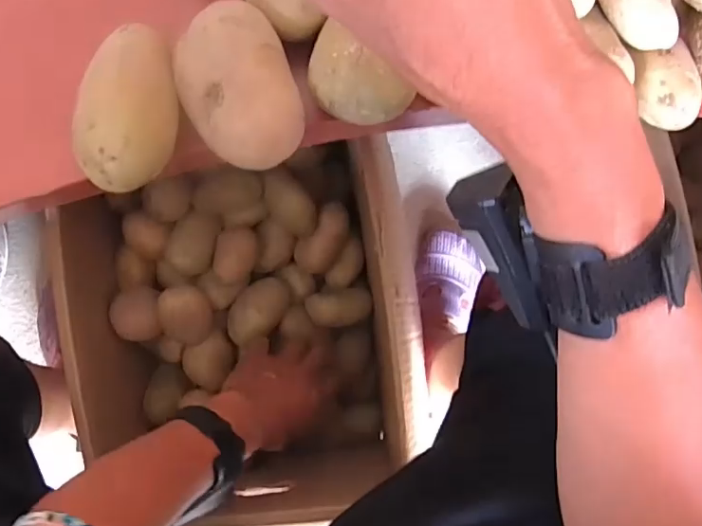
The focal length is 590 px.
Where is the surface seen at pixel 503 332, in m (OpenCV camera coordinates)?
(0.088, 0.037, 0.329)

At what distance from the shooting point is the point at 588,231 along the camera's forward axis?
0.174 m

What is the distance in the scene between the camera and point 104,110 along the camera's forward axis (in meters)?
0.265

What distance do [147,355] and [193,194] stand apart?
0.623 ft

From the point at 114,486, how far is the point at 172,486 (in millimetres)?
40

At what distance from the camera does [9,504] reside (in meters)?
0.325

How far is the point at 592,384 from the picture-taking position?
0.205 m

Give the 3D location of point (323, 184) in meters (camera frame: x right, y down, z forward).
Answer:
(-0.027, -0.081, 0.595)

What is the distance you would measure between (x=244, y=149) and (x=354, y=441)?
449 millimetres

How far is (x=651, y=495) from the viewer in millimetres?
201

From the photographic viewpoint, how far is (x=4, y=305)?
699 millimetres

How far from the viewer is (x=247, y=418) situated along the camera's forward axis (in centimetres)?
41.9

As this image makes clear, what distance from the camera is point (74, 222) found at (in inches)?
19.84

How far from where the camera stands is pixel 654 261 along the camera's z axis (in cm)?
17.5

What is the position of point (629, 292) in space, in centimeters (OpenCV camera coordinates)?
(9.2, 0.5, 17.8)
